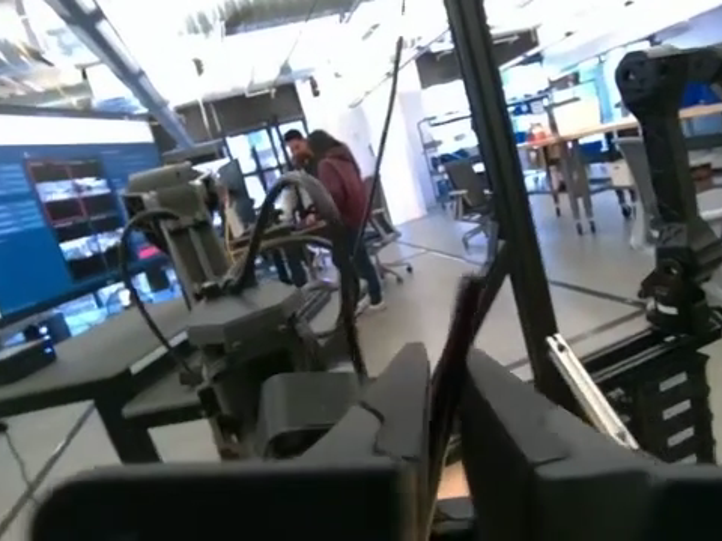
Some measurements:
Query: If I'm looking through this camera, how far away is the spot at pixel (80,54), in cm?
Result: 377.8 cm
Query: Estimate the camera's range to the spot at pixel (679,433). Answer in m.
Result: 0.633 m
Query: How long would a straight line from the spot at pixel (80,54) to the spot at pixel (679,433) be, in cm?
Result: 443.5 cm
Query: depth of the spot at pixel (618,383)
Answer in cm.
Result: 61.5 cm
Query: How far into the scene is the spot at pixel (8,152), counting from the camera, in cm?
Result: 101.0 cm
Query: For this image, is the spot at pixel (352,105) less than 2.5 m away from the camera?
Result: no
